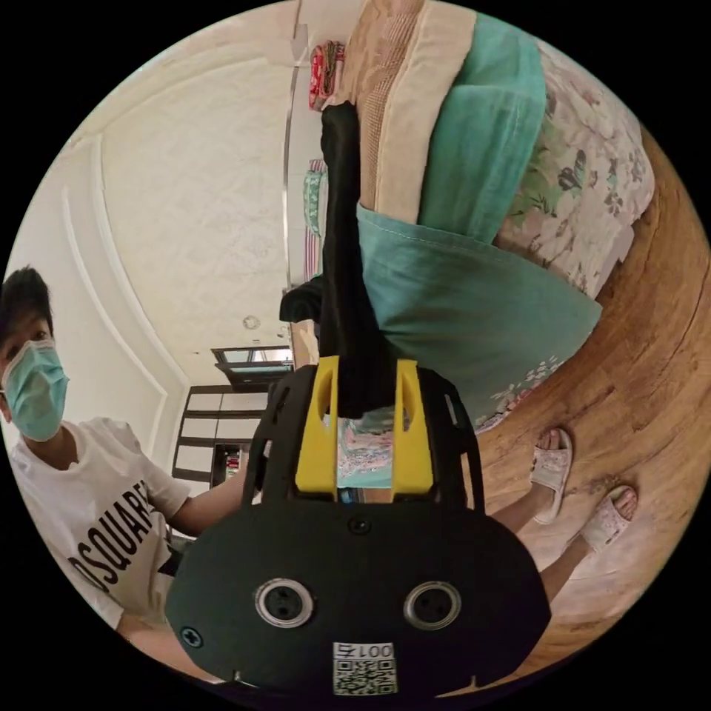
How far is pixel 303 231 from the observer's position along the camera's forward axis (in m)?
1.54

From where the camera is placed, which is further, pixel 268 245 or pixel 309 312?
pixel 268 245

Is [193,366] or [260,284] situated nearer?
[260,284]

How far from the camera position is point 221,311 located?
199.5cm

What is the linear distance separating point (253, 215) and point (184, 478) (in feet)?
10.74

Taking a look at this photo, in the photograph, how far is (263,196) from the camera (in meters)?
1.23

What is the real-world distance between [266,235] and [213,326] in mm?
1314

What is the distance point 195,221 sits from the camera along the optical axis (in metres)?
1.21

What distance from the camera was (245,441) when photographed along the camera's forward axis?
256.1 cm

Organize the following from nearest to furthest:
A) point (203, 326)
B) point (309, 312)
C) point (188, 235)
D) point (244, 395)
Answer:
point (309, 312) → point (188, 235) → point (203, 326) → point (244, 395)

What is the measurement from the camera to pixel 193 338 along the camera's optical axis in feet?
7.22

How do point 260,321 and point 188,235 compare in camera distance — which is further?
point 260,321

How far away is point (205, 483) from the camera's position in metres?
2.08

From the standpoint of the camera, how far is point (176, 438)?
2294 mm

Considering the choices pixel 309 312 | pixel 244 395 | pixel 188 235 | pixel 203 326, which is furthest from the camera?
pixel 244 395

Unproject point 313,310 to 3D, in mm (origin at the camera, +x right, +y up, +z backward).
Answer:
(-101, 122, -479)

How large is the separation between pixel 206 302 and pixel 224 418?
1.74 meters

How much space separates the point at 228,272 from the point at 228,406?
2064mm

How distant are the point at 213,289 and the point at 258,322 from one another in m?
0.63

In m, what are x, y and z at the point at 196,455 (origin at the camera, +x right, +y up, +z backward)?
(-2.267, -1.331, -2.265)

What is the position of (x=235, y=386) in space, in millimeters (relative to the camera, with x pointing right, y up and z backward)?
(-1948, -402, -3035)

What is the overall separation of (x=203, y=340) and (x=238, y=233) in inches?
59.65

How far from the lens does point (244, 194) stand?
3.831 ft
